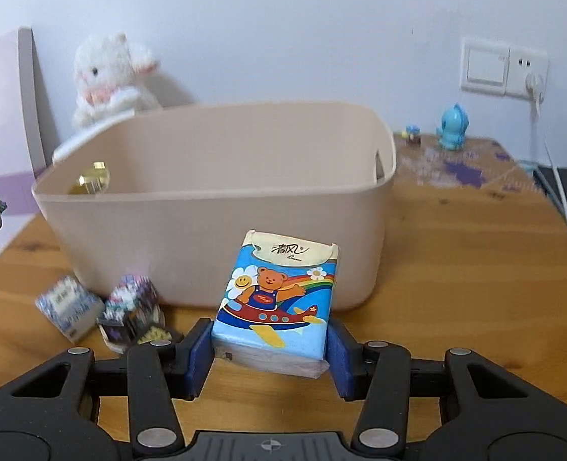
Input: Find out if the spot at (186, 207) is farther than 400 millimetres from the camera
Return a boolean.
Output: False
Input: how much further back is the blue figurine seen at (451, 127) compared to the little patterned box seen at (132, 311)
Use millimeters. A rough figure will do. Digits only.
Output: 294
Input: distance from camera to the bin seen at (222, 210) in millimeters? A rough figure will do. Digits only.
Output: 234
Input: the depth at the table seen at (474, 291) in millimeters? A rough figure will do. Digits only.
Output: 308
